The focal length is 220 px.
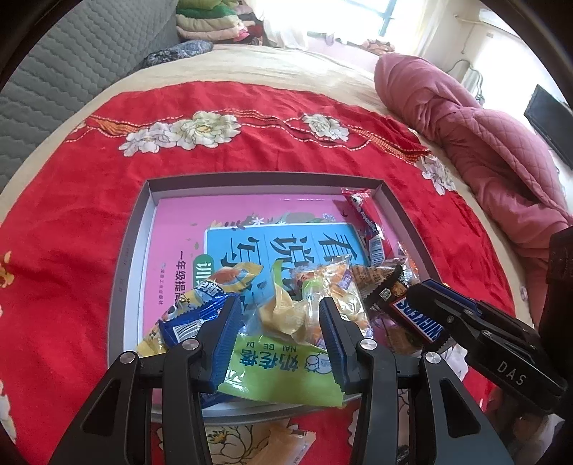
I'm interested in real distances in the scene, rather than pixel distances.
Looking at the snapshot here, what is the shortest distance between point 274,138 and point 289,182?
0.114 meters

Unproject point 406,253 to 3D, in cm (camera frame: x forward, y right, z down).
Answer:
(18.8, 11.9, 0.8)

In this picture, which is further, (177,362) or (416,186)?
(416,186)

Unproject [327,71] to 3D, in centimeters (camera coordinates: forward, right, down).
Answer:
(78.2, 21.1, -81.6)

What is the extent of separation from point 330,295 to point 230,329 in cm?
8.9

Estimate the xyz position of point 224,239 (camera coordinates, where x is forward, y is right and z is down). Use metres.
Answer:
(0.211, -0.056, -0.006)

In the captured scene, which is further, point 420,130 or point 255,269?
point 420,130

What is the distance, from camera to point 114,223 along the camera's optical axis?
0.189 meters

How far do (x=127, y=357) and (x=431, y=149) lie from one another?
2.475 ft

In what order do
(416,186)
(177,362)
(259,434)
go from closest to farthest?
(177,362) < (259,434) < (416,186)

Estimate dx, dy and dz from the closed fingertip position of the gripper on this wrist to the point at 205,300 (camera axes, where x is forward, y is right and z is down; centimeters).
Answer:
(1.4, -5.3, 0.4)

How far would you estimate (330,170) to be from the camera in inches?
11.92

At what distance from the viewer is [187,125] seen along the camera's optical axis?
0.313 metres

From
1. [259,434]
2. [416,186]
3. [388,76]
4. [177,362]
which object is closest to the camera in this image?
[177,362]

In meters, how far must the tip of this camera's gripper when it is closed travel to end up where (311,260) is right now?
0.091

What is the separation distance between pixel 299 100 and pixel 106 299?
1.728 feet

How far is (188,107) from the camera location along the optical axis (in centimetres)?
34.7

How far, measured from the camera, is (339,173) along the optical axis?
305 millimetres

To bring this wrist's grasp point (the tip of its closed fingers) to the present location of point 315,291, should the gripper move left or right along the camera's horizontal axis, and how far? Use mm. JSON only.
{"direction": "right", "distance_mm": 24}

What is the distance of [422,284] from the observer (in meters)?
0.134

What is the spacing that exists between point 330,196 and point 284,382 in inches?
8.79

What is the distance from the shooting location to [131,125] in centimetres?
30.0

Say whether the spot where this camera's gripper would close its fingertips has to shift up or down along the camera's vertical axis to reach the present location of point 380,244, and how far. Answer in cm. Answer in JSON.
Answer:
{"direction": "up", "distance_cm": 3.6}

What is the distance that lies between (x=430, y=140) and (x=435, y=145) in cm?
2.6

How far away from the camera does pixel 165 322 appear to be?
4.96 inches

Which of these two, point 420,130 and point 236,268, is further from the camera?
point 420,130

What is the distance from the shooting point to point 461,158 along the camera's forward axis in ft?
1.540
